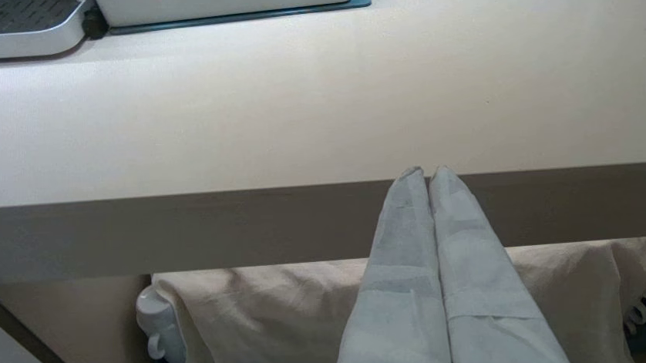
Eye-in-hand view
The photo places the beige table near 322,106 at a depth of 45.0 cm.
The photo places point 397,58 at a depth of 49.6 cm.
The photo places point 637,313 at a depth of 69.3 cm.
